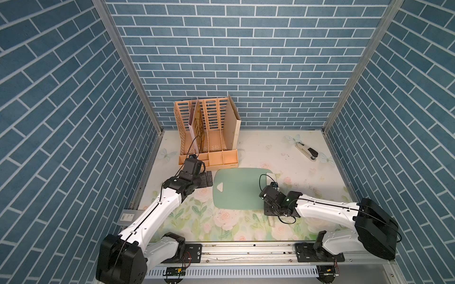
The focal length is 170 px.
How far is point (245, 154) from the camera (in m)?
1.10
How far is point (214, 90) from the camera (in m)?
1.03
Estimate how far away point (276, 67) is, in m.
0.92
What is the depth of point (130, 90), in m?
0.94
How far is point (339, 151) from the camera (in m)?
1.13
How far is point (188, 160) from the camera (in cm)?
63.8
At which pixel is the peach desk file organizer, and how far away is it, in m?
(209, 130), 1.206 m
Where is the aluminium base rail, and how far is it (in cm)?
(226, 256), 74.4 cm
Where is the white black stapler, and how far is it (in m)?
(312, 154), 1.052 m
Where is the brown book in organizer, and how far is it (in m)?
(196, 121), 0.901 m
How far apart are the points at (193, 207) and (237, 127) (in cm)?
46.4
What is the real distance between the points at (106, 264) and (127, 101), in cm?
76.4
